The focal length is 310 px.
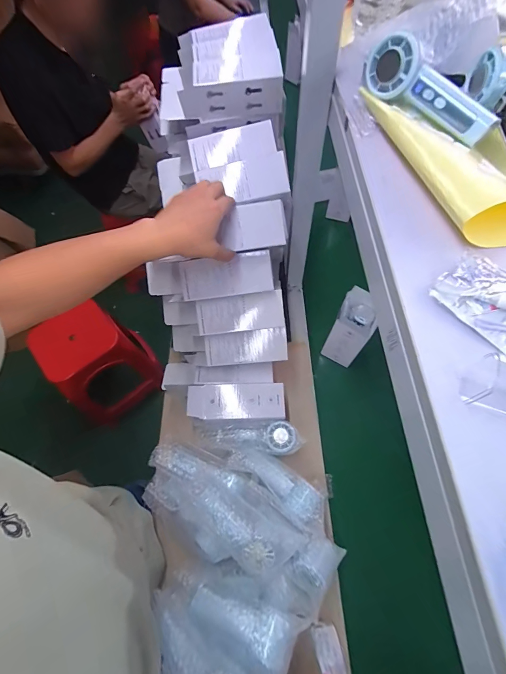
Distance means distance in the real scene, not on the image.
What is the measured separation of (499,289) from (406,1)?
481mm

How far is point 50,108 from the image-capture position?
121.9cm

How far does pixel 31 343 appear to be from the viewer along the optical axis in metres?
1.17

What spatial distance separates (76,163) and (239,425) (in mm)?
1167

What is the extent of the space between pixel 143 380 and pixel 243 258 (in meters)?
1.05

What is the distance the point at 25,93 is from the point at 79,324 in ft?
2.88

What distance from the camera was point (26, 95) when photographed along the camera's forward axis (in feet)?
3.78

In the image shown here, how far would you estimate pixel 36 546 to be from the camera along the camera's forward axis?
9.51 inches

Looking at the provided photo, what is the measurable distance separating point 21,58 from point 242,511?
1523 millimetres

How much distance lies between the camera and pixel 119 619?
0.31 m

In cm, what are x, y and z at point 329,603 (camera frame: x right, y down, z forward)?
(13.0, 45.1, 53.3)

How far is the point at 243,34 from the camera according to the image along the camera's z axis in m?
0.60

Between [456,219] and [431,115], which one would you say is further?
[431,115]

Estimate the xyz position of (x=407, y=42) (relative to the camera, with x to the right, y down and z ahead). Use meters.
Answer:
(0.161, -0.307, 0.313)

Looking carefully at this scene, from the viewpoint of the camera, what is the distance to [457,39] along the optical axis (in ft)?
1.19

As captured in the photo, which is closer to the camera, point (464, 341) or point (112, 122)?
point (464, 341)

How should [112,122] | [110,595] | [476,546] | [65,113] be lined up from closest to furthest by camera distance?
[476,546] < [110,595] < [112,122] < [65,113]

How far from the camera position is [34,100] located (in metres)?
1.18

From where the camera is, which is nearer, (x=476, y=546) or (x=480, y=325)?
(x=476, y=546)

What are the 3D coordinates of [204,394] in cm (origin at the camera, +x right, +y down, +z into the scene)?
(-9.8, 11.6, 63.5)

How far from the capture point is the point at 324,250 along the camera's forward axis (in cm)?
104.6

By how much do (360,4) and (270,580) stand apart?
2.909ft

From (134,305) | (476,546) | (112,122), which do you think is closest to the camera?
(476,546)
